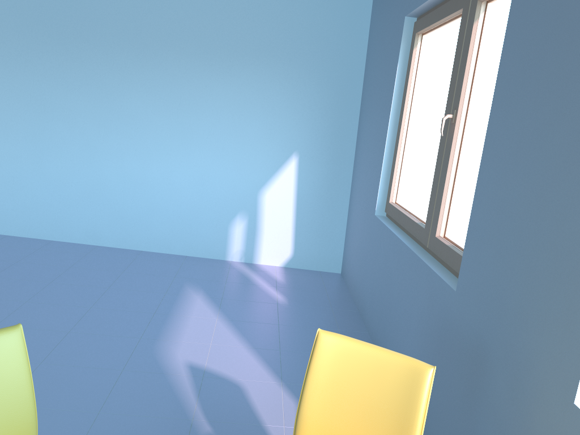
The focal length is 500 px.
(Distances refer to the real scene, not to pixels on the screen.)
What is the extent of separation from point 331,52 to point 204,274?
83.8 inches

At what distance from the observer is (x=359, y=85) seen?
4291 millimetres

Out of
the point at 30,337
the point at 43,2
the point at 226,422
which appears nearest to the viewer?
the point at 226,422

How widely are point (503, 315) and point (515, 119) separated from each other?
0.62 meters

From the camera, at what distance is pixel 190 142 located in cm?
424

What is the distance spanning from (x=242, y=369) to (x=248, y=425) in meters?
0.47

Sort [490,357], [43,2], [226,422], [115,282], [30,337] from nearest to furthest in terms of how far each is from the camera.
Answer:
[490,357], [226,422], [30,337], [115,282], [43,2]

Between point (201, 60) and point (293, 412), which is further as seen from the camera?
point (201, 60)

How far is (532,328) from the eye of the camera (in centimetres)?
139

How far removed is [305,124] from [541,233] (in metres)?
3.07

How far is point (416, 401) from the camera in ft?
4.29

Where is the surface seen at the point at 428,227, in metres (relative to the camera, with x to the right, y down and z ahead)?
(0.68, 0.05, 2.46)

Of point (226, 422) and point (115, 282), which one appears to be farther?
point (115, 282)

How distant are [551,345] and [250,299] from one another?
2.45m

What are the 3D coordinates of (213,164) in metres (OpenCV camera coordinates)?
(-0.65, -0.45, 4.26)

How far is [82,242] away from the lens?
4.36m

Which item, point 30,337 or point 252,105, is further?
point 252,105

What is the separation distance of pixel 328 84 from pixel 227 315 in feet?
7.16

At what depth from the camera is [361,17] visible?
167 inches

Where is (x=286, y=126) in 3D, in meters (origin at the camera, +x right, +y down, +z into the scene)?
(-0.03, -0.77, 4.28)

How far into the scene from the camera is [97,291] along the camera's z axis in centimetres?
336

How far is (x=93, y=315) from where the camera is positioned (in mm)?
2991

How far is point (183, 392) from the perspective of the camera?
2309 millimetres
